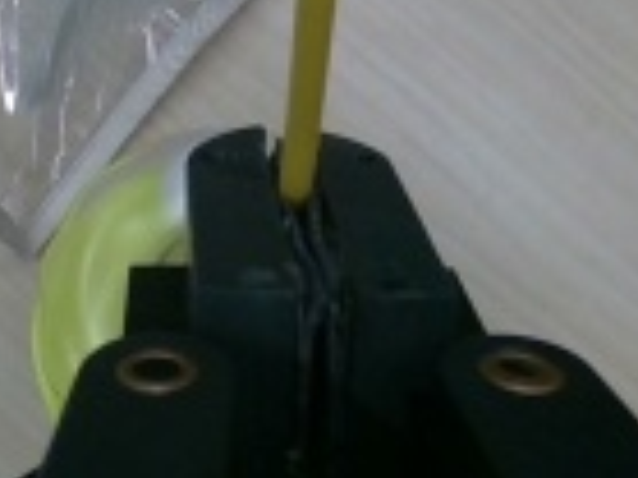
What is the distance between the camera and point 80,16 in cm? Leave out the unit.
35.6
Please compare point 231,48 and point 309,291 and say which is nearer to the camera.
point 309,291
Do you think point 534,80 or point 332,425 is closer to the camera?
point 332,425
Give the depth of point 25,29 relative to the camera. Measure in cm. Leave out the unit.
35.3
